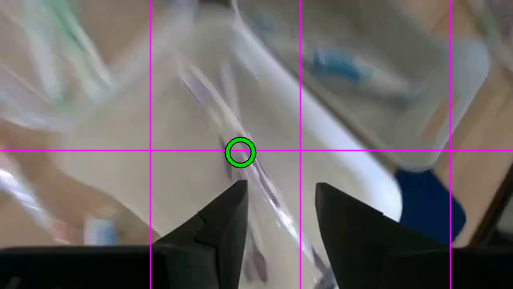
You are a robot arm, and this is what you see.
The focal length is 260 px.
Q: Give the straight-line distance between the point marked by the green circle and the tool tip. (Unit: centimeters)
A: 12.5 cm
